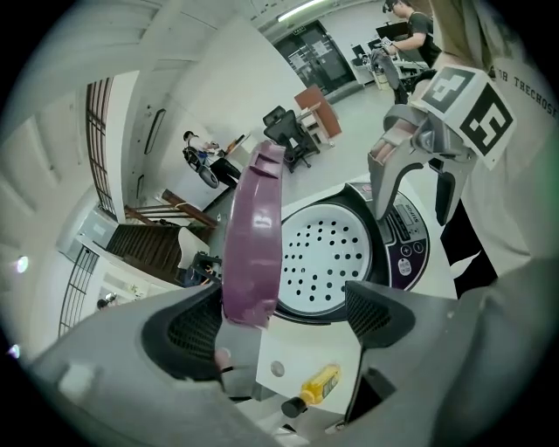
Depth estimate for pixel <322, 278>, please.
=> approx. 249 mm
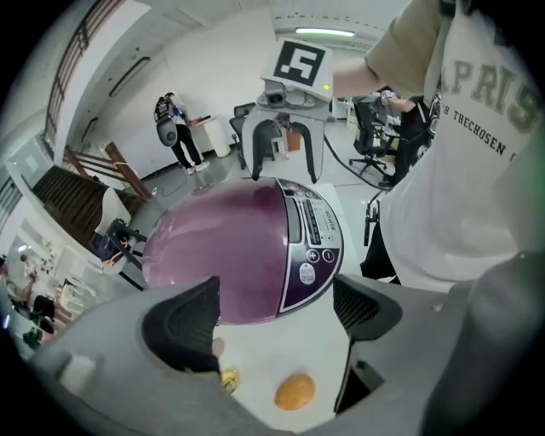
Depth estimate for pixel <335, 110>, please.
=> approx. 3027 mm
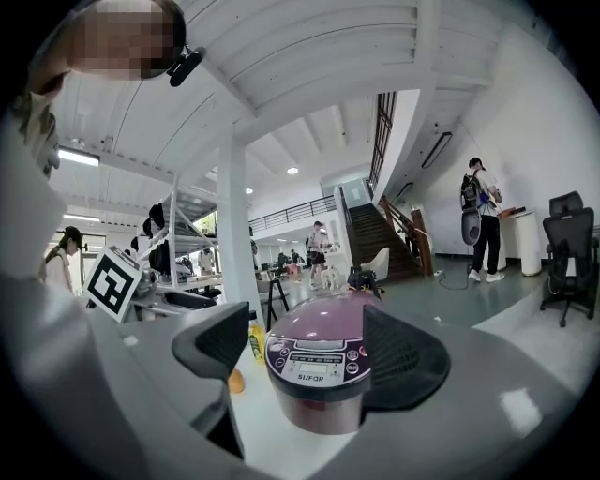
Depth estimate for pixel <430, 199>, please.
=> approx. 2850 mm
